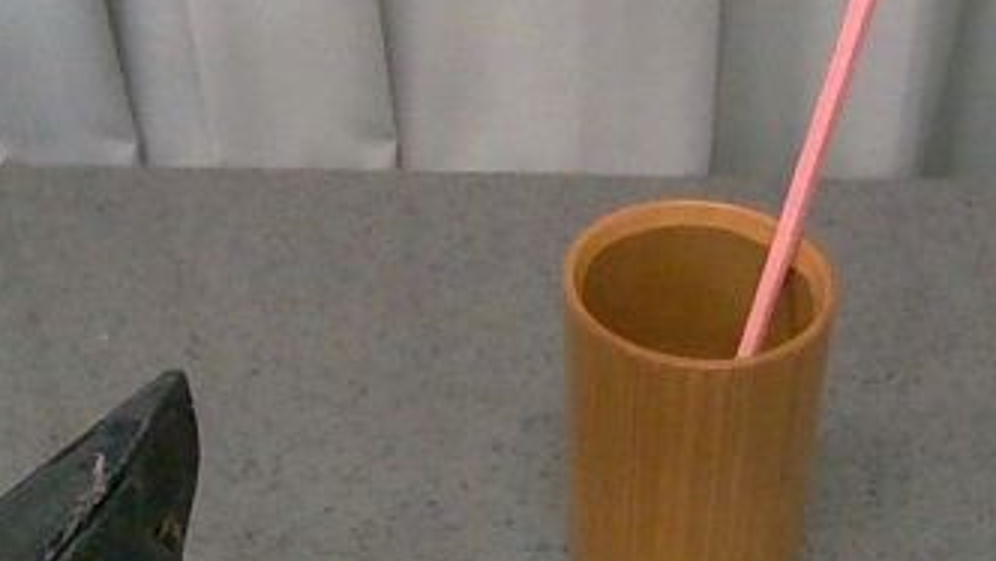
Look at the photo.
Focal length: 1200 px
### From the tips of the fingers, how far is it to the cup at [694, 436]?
0.253 meters

